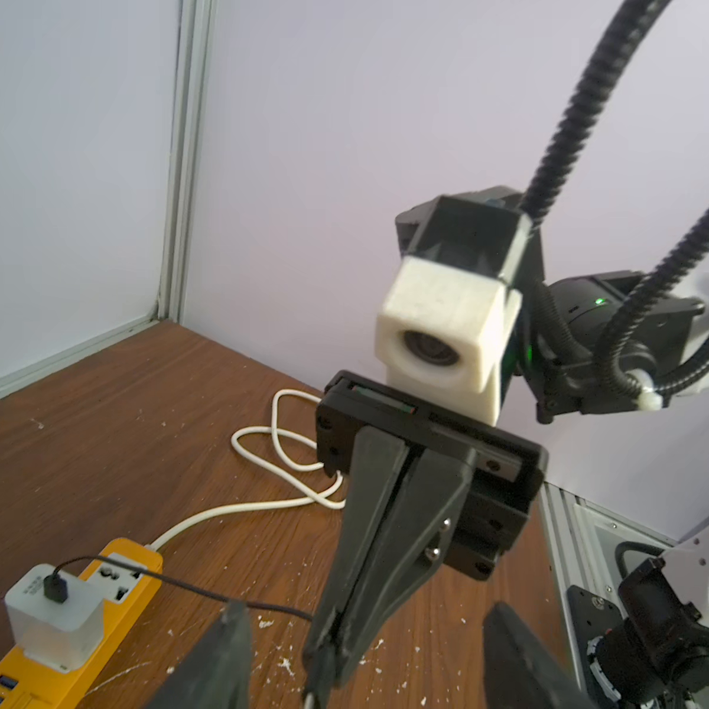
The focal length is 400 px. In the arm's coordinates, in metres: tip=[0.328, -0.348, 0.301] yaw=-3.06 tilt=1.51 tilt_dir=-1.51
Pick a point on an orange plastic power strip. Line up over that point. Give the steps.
Orange plastic power strip: pixel (22, 683)
Spot straight below the gripper: (321, 702)
Error right in the image ≈ -0.158 m
Error up in the image ≈ 0.073 m
Image right, in the arm's axes = (cos(yaw), sin(yaw)) = (cos(-3.06), sin(-3.06)) = (-0.997, -0.082)
Image up, in the arm's axes = (-sin(yaw), cos(yaw)) = (0.082, -0.997)
Move = error right * image right + error up * image up = -0.158 * (-0.997, -0.082) + 0.073 * (0.082, -0.997) = (0.164, -0.060) m
New position = tip + move = (0.328, -0.348) + (0.164, -0.060) = (0.492, -0.408) m
Distance to move = sqrt(0.164^2 + (-0.060)^2) = 0.175 m
Lined up before moving (within 0.02 m)? 0.175 >= 0.02, so no
